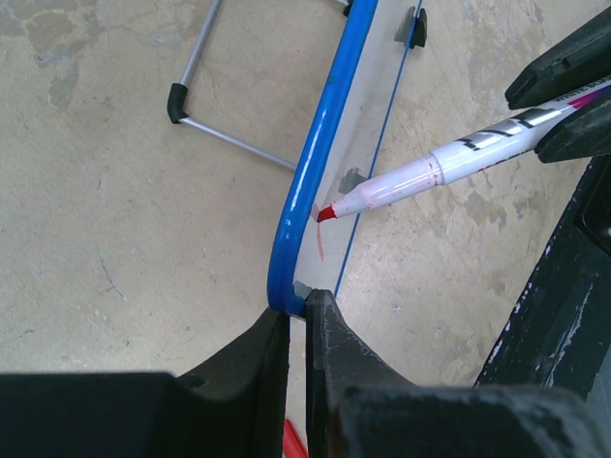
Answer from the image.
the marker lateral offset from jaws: 5.4cm to the right
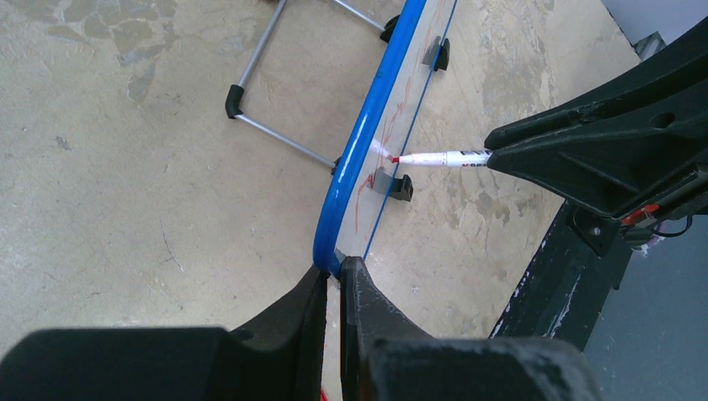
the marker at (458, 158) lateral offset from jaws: 6.8cm to the right
